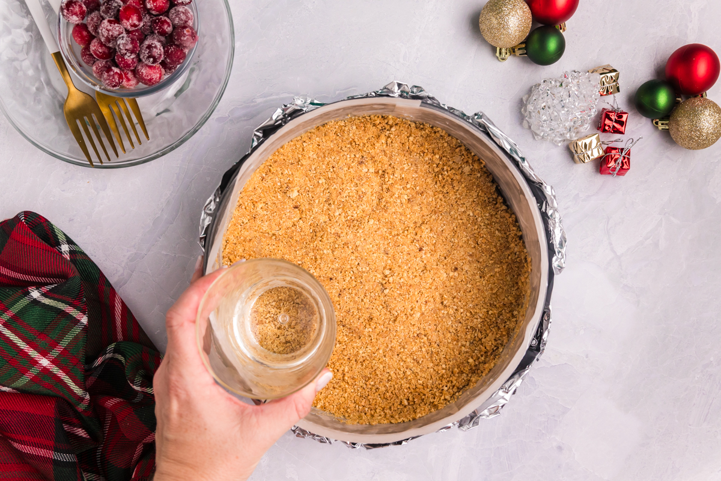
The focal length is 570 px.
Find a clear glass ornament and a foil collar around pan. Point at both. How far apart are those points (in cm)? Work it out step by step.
Clear glass ornament: at (562, 107), depth ≈ 39.3 cm
Foil collar around pan: at (520, 162), depth ≈ 36.8 cm
Difference across the image ≈ 5.5 cm
Depth difference = 39.3 - 36.8 = 2.5 cm
Straight-line distance = √(difference across the image² + depth difference²) = √(5.5² + 2.5²) = 6.0 cm
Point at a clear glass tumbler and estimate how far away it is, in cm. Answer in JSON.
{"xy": [266, 328], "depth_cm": 36.9}
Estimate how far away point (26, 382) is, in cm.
39.9
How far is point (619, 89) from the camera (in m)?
0.422
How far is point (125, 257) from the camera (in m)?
0.421
